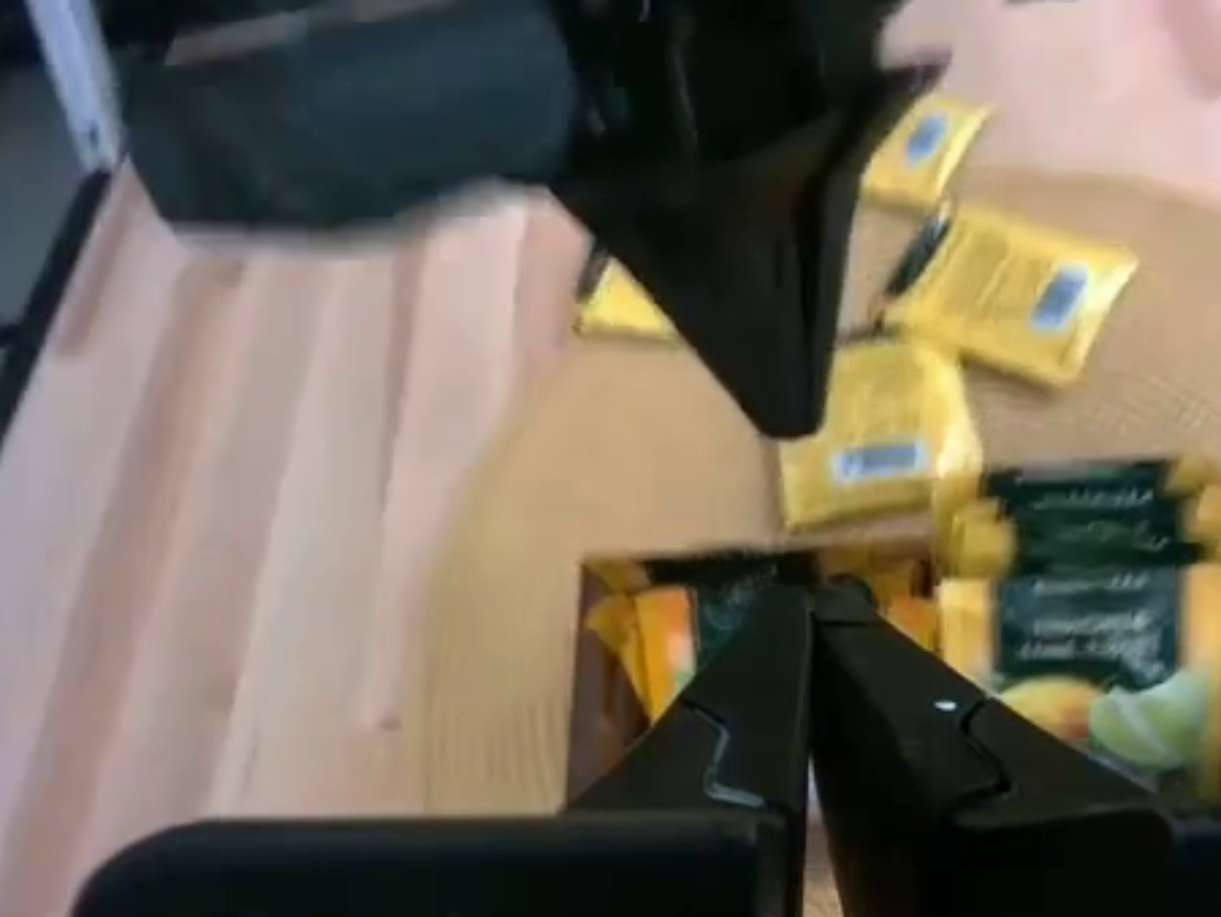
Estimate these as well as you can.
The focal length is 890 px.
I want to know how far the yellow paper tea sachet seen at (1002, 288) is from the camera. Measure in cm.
31.7

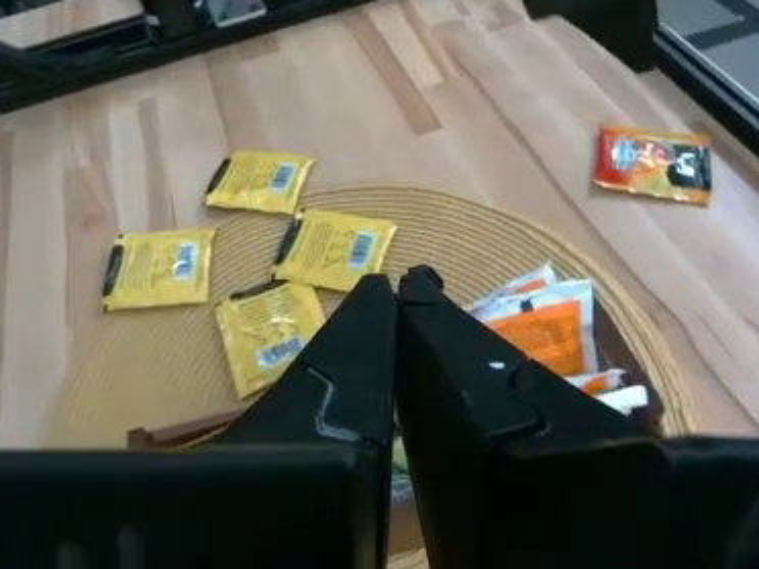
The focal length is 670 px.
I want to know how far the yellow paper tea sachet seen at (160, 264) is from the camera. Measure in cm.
46.8

